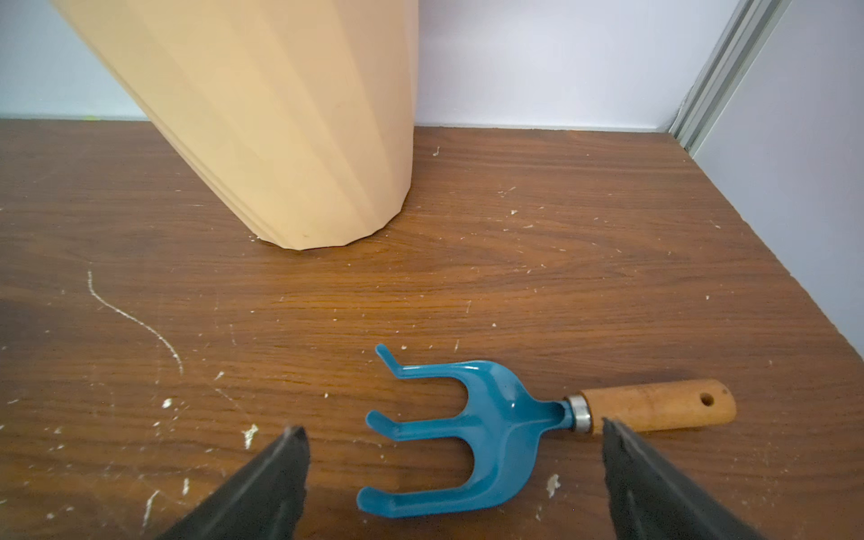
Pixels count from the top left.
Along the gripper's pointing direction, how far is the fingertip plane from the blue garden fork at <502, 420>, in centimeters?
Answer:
5.5 cm.
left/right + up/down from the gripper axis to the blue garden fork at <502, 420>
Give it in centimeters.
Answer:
Right 3.0 cm / down 5.7 cm.
